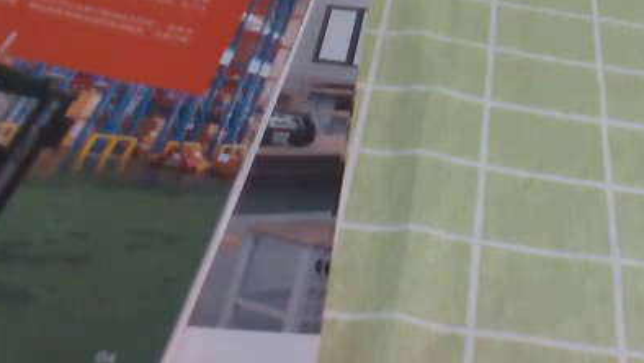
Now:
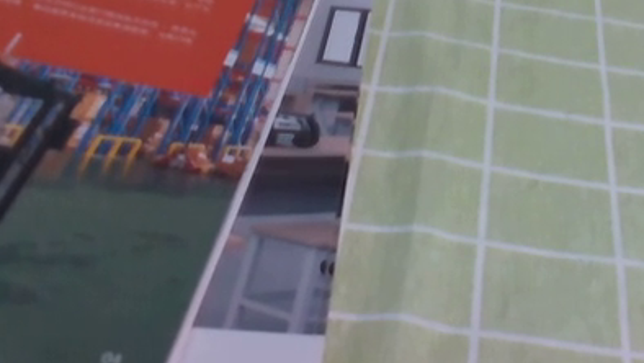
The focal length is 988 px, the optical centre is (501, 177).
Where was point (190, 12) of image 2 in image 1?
[186, 11]
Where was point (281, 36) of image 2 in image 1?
[277, 35]
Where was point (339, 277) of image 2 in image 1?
[334, 275]
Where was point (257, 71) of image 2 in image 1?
[253, 69]
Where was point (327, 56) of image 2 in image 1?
[323, 55]
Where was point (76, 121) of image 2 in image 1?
[71, 120]
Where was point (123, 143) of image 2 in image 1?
[118, 141]
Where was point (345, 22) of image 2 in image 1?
[342, 20]
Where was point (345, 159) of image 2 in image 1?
[341, 158]
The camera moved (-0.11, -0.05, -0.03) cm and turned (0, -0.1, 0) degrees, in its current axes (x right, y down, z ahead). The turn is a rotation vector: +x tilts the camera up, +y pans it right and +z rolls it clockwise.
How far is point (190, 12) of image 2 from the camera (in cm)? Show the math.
Match in image 1: (186, 11)
Lens distortion: small
With the camera's turn undone = (186, 11) rotated by (0, 0.1, 0) degrees = (188, 11)
Shift in x = 188 - 190 = -2 px, too small to triangulate
Depth ~ 39.9 cm
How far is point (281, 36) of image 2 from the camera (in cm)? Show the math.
Match in image 1: (277, 35)
Lens distortion: small
With the camera's turn undone = (277, 35) rotated by (0, 0.1, 0) degrees = (279, 35)
Shift in x = 279 - 281 = -2 px, too small to triangulate
Depth ~ 40.1 cm
